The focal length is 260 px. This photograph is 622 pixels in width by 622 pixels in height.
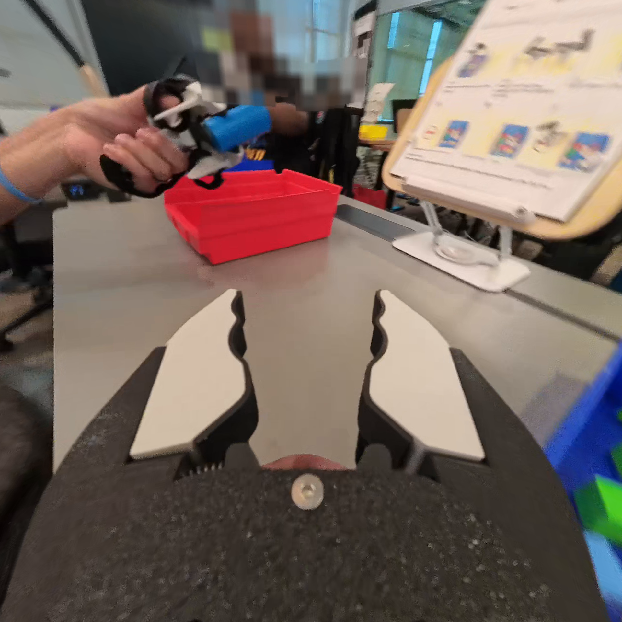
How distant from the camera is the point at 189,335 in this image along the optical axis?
9.3 cm

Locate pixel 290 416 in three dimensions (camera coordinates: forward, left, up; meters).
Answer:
(0.237, 0.018, -0.095)

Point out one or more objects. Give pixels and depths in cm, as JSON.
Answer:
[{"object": "grey table", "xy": [134, 286], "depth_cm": 38.5}, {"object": "blue cylinder", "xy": [239, 126], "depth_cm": 25.6}, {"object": "red bin", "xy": [252, 215], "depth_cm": 43.5}, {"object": "printed sheet", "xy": [511, 111], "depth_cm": 37.7}, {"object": "white stand", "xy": [467, 262], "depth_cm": 49.9}]

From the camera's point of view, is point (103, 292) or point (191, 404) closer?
point (191, 404)

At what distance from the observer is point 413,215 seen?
3066 millimetres

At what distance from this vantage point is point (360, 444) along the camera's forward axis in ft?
0.721

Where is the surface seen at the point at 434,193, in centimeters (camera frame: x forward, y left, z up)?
(42.1, -20.0, 19.0)

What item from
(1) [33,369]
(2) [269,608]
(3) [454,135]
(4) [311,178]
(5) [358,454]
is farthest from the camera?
(4) [311,178]

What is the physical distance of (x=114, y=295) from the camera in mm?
363

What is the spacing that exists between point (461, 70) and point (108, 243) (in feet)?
2.266

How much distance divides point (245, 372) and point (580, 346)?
0.449 metres

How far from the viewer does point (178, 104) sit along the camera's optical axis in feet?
0.904

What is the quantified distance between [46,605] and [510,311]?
1.612ft

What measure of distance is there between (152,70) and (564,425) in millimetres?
4182

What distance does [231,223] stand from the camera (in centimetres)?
42.3

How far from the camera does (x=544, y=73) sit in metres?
0.357

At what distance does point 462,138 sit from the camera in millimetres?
417

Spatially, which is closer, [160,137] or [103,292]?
[160,137]
